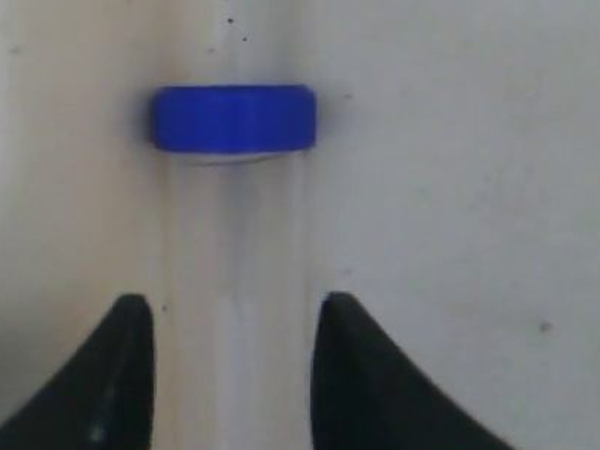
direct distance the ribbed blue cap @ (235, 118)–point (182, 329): 53 millimetres.
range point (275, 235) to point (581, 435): 66 millimetres.
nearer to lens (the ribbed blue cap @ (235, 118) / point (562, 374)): The ribbed blue cap @ (235, 118).
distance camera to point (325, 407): 110 millimetres.
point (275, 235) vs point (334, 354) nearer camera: Point (334, 354).
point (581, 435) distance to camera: 143 millimetres.
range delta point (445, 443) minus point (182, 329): -69 millimetres.
